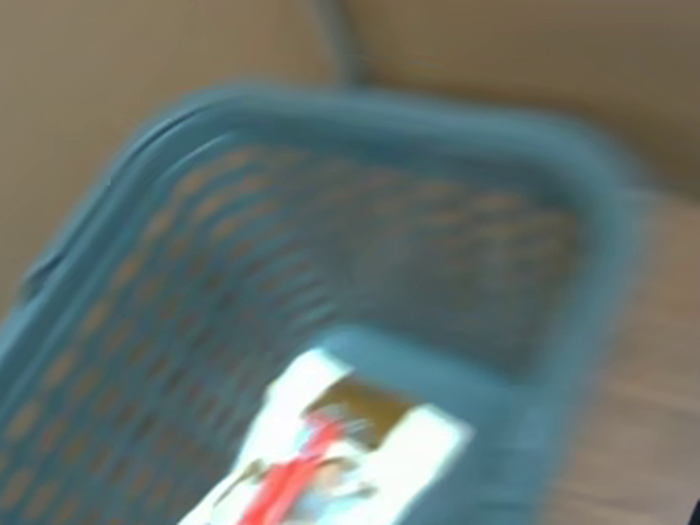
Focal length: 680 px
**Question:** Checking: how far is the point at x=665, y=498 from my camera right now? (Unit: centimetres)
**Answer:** 47.4 cm

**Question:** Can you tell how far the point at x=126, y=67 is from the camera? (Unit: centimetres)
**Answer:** 54.9 cm

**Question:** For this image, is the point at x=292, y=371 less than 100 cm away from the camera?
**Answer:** yes

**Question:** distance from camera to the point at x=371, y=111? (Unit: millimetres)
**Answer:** 369 mm

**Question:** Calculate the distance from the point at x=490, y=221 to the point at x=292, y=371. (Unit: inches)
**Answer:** 10.3 in

